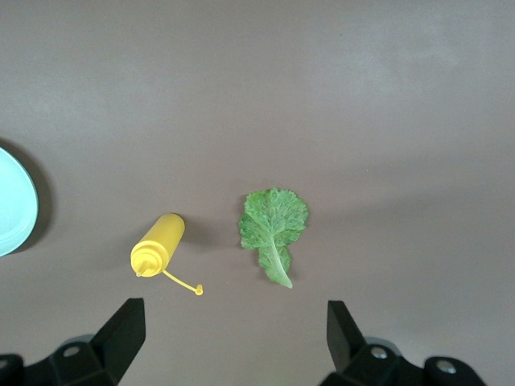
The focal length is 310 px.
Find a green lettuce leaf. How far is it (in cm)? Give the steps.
Pixel: (274, 224)
Edges: (262, 268), (280, 190)
Span in the image = √((280 - 262)² + (268 - 190)²) = 80 px
True span ≈ 14.0 cm
Distance = focal length × true span / span in the image = 310 × 14.0 / 80 = 54.2 cm
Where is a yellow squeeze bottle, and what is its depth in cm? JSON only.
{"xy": [158, 244], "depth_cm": 39.5}
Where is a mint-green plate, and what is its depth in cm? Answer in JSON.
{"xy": [13, 206], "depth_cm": 49.2}
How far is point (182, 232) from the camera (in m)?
0.501
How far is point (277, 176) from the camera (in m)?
0.522
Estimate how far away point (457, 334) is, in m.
0.620
